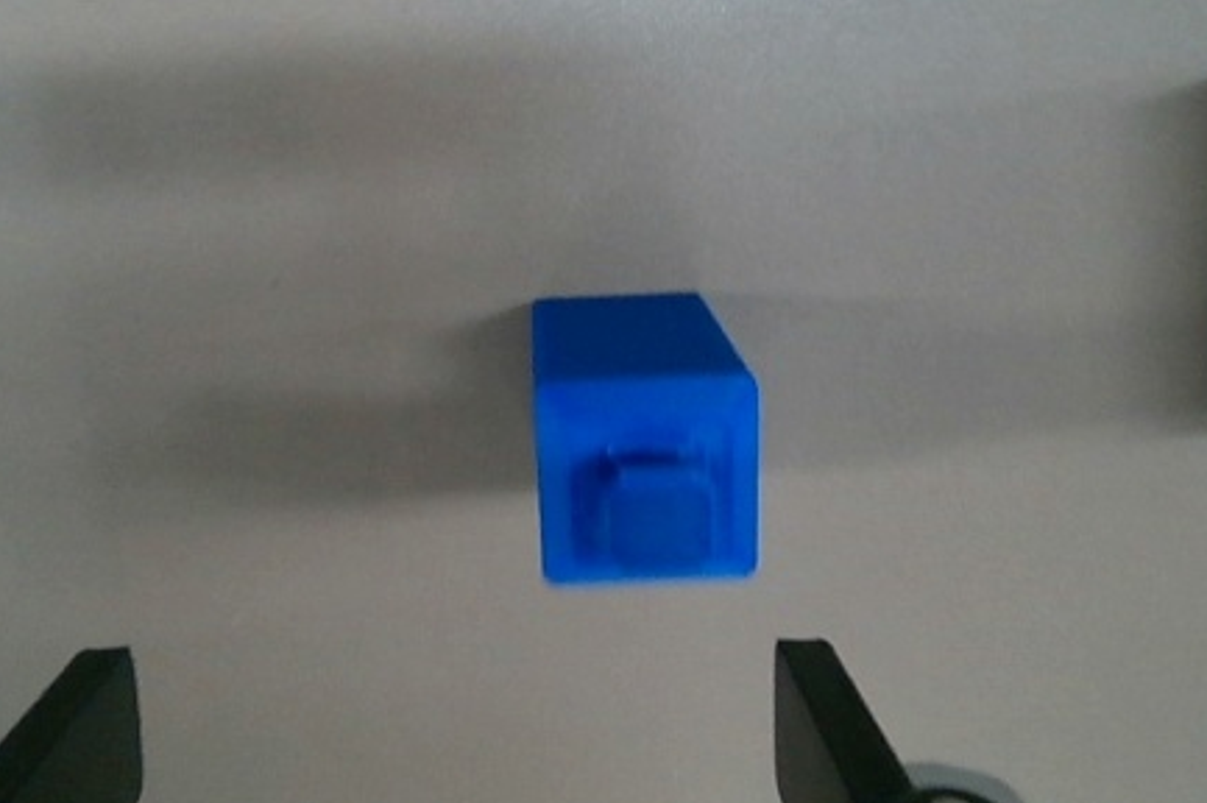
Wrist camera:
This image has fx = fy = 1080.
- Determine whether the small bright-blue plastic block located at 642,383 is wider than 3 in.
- no
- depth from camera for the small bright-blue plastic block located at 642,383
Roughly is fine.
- about 22 cm
